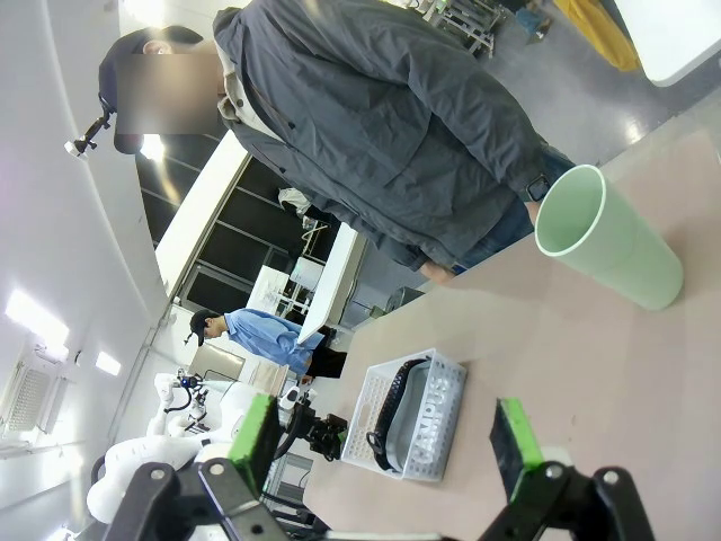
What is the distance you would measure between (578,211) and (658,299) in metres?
0.122

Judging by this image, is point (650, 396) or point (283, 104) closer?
point (650, 396)

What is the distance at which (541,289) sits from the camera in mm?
600

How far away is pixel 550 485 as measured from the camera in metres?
0.088

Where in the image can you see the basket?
(373, 415)

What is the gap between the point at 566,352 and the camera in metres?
0.487

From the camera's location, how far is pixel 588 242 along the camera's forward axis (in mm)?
291

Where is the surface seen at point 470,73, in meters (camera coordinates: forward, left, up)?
(0.538, -0.173, 0.310)

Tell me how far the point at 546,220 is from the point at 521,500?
1.107ft

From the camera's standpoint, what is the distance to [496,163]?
0.588 meters

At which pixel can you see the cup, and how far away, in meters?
(608,239), 0.289 meters

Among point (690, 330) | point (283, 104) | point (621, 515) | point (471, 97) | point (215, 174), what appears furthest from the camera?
point (215, 174)

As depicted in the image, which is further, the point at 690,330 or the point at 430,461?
the point at 430,461

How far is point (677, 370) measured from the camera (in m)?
0.297

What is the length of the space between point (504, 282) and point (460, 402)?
236mm

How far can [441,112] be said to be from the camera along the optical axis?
0.574 m

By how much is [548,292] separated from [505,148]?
8.93 inches

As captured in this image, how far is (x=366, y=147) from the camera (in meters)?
0.681

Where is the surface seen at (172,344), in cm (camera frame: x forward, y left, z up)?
(555.5, 262.4, -88.2)
